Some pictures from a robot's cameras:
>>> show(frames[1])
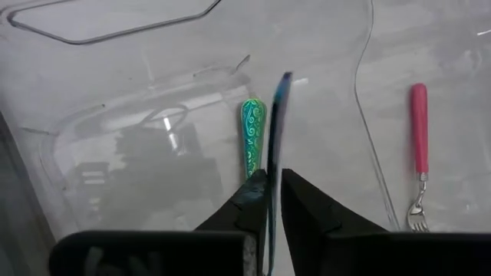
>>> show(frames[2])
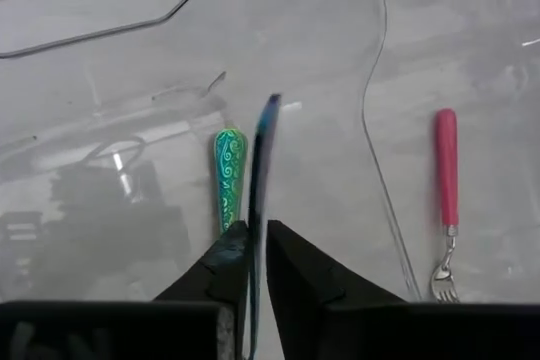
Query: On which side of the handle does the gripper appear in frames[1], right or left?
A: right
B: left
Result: B
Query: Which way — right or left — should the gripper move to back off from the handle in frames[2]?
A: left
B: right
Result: A
